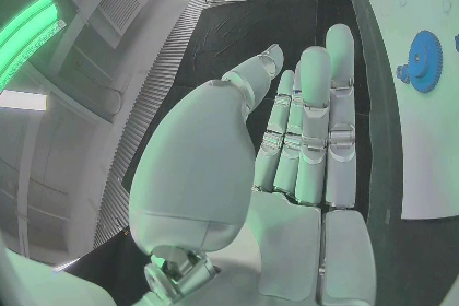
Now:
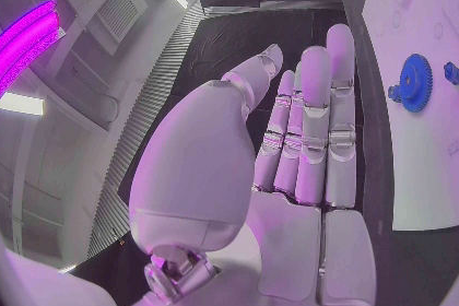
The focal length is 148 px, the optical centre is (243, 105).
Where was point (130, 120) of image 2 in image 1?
[134, 112]
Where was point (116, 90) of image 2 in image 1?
[119, 82]
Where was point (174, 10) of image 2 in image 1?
[176, 0]
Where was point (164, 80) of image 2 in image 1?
[167, 70]
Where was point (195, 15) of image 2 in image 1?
[197, 6]
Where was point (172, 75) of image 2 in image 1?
[174, 66]
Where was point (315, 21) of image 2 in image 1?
[319, 8]
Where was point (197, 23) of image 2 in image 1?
[199, 13]
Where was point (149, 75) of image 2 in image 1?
[152, 67]
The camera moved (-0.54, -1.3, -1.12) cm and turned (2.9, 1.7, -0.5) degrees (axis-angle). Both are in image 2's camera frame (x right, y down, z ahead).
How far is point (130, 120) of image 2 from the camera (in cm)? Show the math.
Same point in image 1: (134, 112)
Lens distortion: too large to triangulate
Estimated depth ≈ 110.4 cm
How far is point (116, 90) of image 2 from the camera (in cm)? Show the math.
Same point in image 1: (119, 82)
Lens distortion: too large to triangulate
Estimated depth ≈ 119.5 cm
